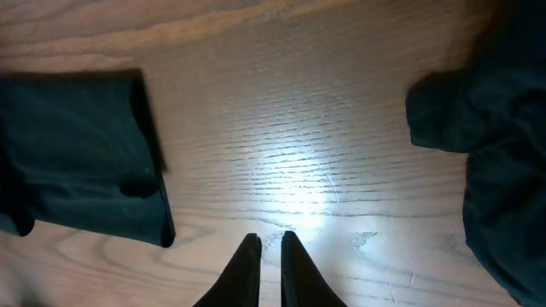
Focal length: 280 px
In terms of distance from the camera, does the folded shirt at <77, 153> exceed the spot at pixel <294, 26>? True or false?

True.

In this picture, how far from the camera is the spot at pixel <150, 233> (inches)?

12

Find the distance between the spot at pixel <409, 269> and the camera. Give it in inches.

9

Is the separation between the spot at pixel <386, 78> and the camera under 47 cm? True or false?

True.

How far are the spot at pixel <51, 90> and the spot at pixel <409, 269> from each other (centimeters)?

37

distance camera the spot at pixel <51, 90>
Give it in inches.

11

